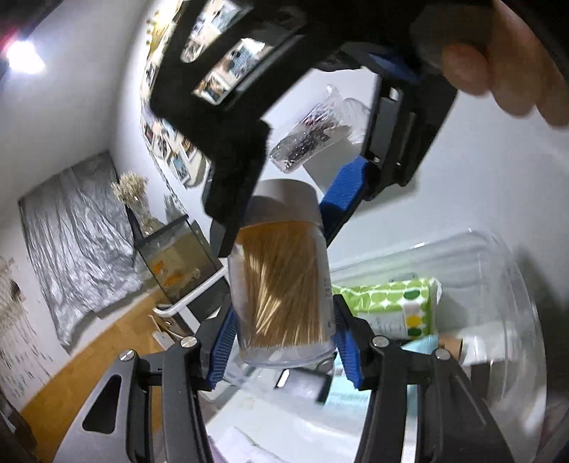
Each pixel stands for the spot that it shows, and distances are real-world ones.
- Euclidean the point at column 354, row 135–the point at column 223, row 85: 24.1 cm
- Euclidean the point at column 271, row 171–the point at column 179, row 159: 29.9 cm
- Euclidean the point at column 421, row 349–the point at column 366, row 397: 8.1 cm
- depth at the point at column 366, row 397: 18.6 cm
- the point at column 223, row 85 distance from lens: 30.0 cm
